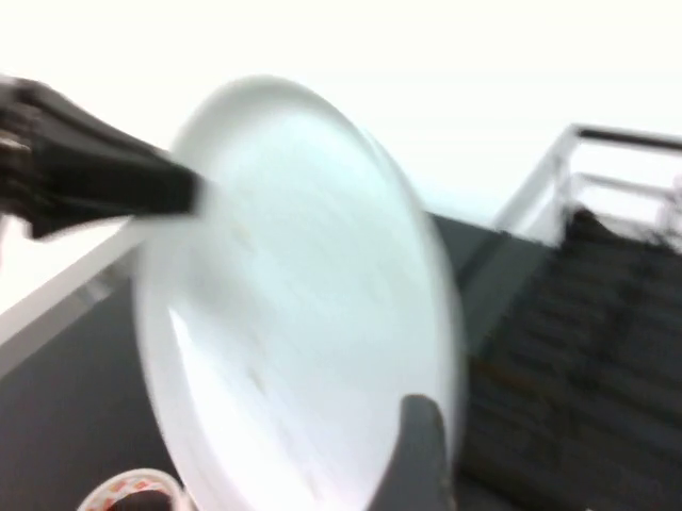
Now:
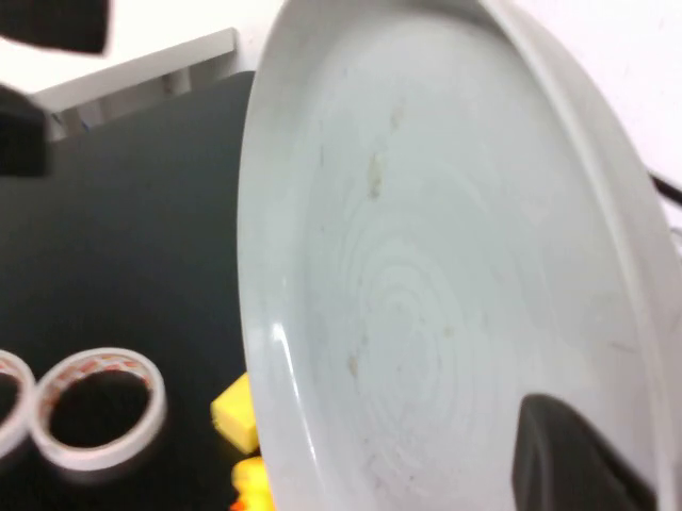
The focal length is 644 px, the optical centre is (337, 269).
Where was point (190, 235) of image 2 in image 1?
hidden
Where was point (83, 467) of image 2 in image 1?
out of view
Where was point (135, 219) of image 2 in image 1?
hidden
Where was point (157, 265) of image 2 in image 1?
hidden
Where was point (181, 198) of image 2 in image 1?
hidden
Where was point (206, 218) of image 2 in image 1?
hidden
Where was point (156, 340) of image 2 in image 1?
hidden
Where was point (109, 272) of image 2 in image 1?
hidden
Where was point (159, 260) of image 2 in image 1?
hidden
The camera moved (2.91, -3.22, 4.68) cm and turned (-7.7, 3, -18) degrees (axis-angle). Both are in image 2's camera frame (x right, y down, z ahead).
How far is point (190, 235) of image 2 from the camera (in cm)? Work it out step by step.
Match in image 1: hidden, so can't triangulate
Depth: about 59.1 cm
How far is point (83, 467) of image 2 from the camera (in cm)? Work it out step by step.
Match in image 1: out of view, so can't triangulate
Depth: about 44.2 cm
